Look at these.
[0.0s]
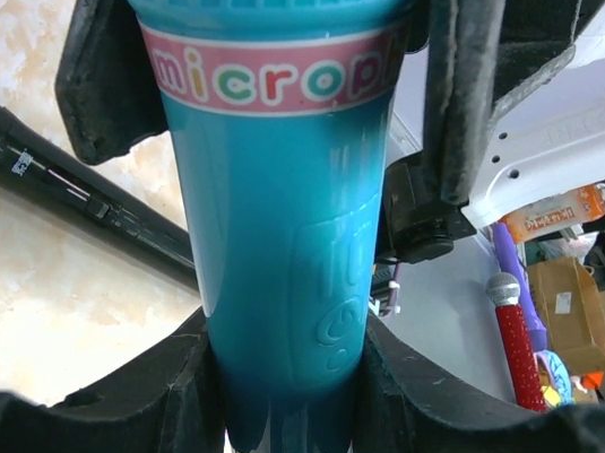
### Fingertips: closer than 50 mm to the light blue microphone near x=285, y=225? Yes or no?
no

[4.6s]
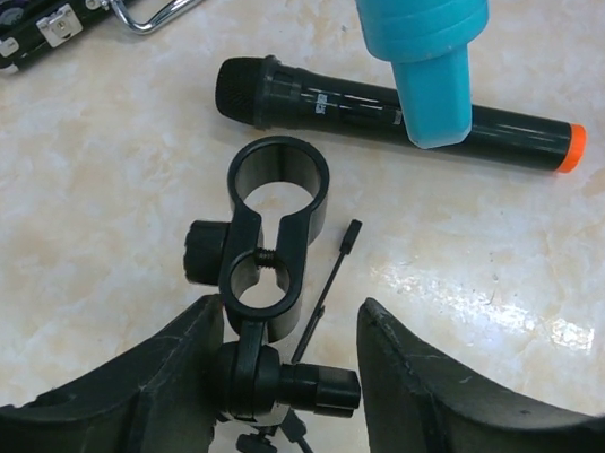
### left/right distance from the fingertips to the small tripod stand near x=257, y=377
left: 7 mm

